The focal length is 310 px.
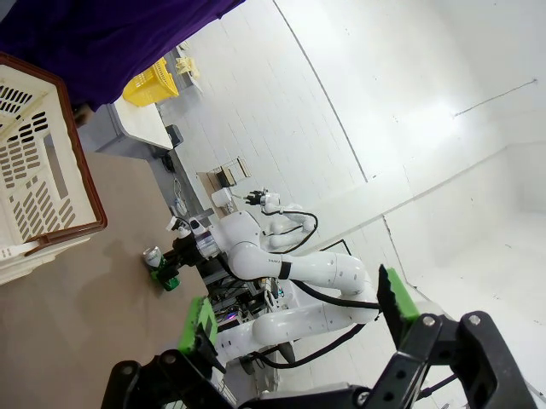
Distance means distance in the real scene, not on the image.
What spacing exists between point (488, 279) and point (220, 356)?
12.731ft

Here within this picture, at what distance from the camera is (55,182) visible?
0.410m

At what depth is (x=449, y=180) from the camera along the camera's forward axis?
435.1 centimetres

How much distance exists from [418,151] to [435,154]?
0.307 m

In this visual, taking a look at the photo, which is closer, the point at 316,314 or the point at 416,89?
the point at 316,314

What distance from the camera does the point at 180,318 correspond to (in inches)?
34.42

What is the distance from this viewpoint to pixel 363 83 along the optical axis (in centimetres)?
426.1

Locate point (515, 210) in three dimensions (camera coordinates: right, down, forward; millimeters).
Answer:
(4302, 28, 4304)

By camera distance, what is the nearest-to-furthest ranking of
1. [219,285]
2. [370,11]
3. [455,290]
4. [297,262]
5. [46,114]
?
1. [46,114]
2. [297,262]
3. [219,285]
4. [455,290]
5. [370,11]

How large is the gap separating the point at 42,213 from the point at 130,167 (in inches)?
24.63

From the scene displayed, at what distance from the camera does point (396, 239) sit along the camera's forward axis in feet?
14.780

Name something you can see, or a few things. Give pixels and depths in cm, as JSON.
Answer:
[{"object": "basket", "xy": [34, 197], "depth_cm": 38.1}, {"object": "can", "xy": [153, 258], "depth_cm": 81.8}]

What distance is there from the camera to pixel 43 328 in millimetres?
378

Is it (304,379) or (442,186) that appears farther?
(442,186)

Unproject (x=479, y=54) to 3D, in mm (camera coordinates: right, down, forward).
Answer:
(3370, -2535, 3791)

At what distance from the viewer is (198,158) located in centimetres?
454.8

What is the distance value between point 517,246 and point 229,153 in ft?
14.910

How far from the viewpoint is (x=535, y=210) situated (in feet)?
12.757
